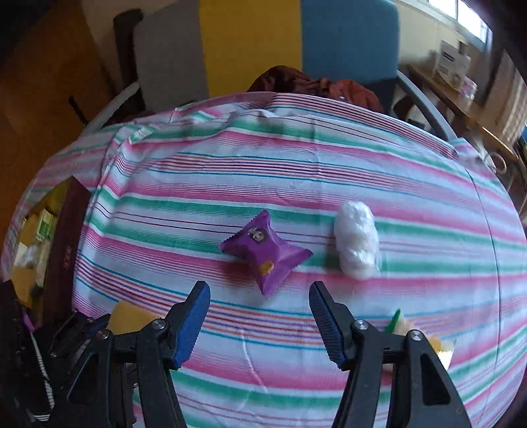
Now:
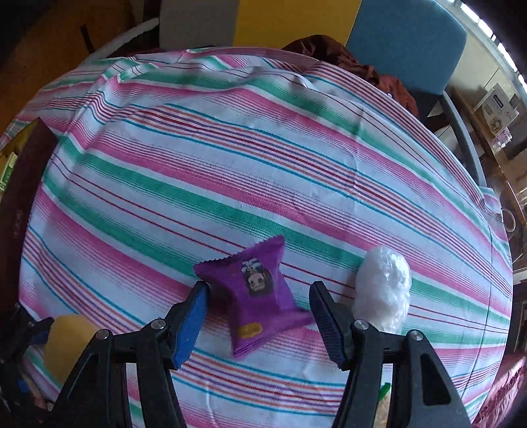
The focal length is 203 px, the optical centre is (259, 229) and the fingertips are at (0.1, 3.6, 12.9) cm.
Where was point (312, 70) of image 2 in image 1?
[272, 102]
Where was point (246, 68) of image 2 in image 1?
[225, 115]
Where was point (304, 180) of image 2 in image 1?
[282, 178]
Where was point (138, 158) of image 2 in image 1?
[166, 192]
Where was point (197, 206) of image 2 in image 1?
[215, 211]
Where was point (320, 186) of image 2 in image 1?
[294, 180]
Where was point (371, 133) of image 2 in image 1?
[325, 134]
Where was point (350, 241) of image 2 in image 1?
[324, 208]
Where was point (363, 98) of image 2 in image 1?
[315, 109]
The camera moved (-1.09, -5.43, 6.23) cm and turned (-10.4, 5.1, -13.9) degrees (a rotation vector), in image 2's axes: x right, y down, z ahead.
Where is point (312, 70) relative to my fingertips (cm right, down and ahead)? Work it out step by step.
Same point in image 1: (272, 102)
Lens distortion: too large to triangulate
Depth by eye: about 17.5 cm
Right of the camera: about 6.2 cm
Down from the camera: about -18.4 cm
From the fingertips = (right, down, depth) - fingertips = (6.2, -18.4, 17.5) - (0.1, 3.6, 12.9) = (6.1, -22.0, 4.6) cm
Would closing now pinch that exact spot? no
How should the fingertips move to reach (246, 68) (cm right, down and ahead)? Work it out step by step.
Same point in image 1: (225, 115)
Lens distortion: too large to triangulate
Depth by eye: about 17.2 cm
Right of the camera: about -1.4 cm
Down from the camera: about -17.9 cm
From the fingertips = (right, down, depth) - fingertips = (-1.4, -17.9, 17.2) - (0.1, 3.6, 12.9) = (-1.5, -21.5, 4.3) cm
Would closing now pinch that exact spot? no
